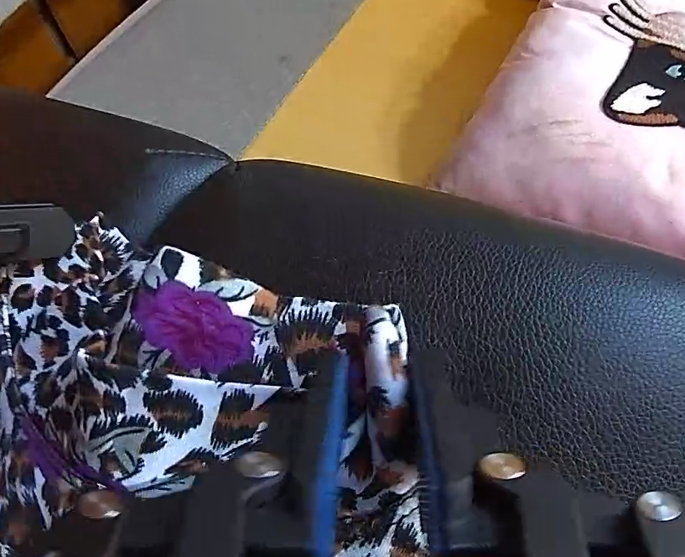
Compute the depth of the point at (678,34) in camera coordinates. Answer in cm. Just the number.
36.7

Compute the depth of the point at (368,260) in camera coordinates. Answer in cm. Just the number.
16.2

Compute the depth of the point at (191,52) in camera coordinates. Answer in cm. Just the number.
58.7

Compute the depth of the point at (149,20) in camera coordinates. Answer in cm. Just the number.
66.8

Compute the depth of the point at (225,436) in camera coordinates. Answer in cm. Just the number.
13.1

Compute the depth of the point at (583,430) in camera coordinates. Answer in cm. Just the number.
12.3

